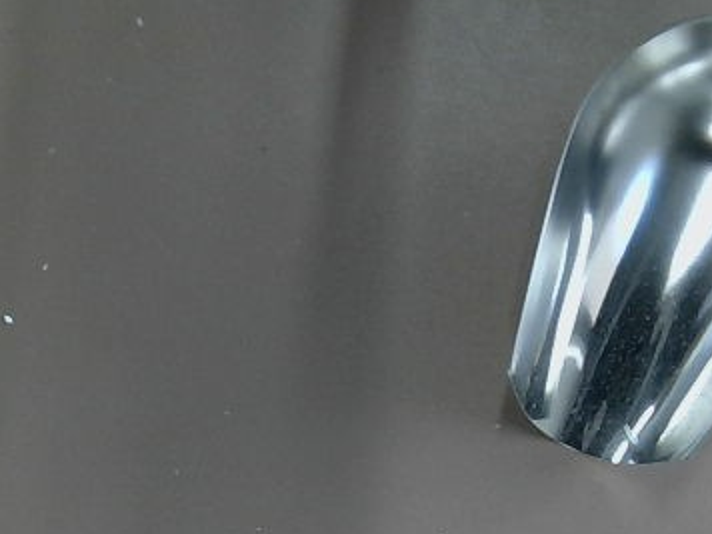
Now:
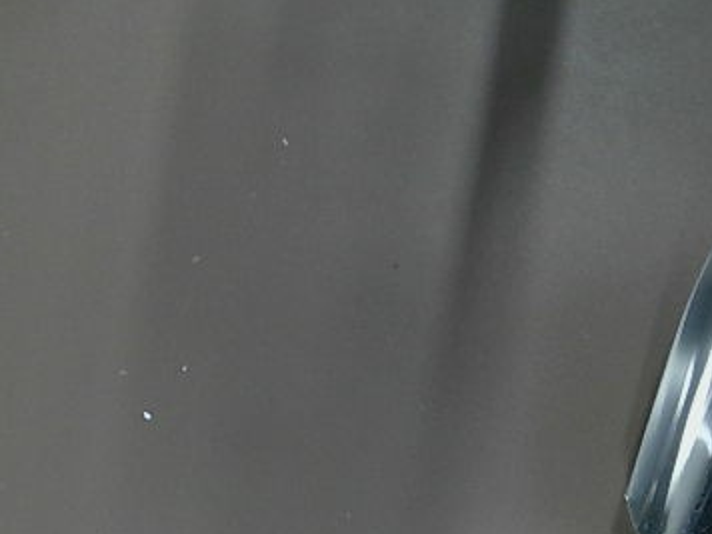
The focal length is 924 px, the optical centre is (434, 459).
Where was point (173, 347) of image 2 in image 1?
[32, 245]
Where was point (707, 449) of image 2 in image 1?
[588, 323]
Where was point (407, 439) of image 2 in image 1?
[284, 330]
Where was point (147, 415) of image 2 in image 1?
[7, 318]
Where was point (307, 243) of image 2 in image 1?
[168, 128]
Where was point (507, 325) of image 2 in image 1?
[383, 205]
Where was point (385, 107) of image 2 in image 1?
out of view
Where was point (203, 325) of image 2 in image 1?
[63, 220]
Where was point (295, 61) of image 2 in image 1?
out of view
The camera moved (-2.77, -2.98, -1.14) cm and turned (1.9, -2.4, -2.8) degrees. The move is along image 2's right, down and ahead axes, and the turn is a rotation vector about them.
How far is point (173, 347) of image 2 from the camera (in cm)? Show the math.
Same point in image 1: (32, 245)
Lens distortion: small
With the camera's turn undone = (32, 245) rotated by (-1.9, 2.4, 2.8) degrees = (90, 262)
Parallax in y = 262 - 347 = -85 px
Pixels from centre = 262 - 459 = -197 px
Depth = (focal length · move down - pixels from centre · move ahead) / parallax = (924 · (-2.98) - (-197) · (-1.14)) / (-85) = (-2753.52 - 224.58) / (-85) = -2978.1 / (-85) = 35.0 cm
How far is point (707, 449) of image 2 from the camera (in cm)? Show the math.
Same point in image 1: (588, 323)
Lens distortion: small
With the camera's turn undone = (588, 323) rotated by (-1.9, 2.4, 2.8) degrees = (633, 362)
Parallax in y = 362 - 449 = -87 px
Pixels from centre = 362 - 459 = -97 px
Depth = (focal length · move down - pixels from centre · move ahead) / parallax = (924 · (-2.98) - (-97) · (-1.14)) / (-87) = (-2753.52 - 110.58) / (-87) = -2864.1 / (-87) = 32.9 cm
